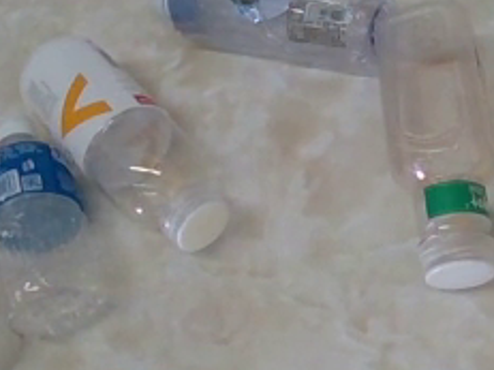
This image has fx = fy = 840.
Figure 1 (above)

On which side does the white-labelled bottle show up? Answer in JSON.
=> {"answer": "left"}
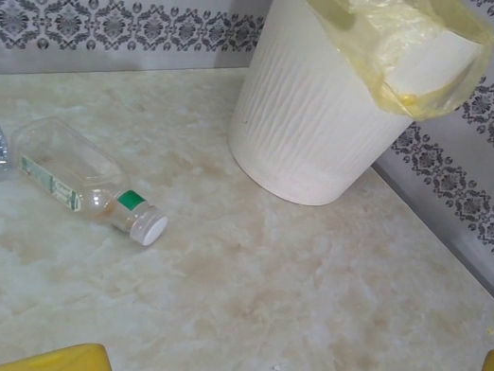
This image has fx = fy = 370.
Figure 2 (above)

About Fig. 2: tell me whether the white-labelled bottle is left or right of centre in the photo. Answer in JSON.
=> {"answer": "left"}
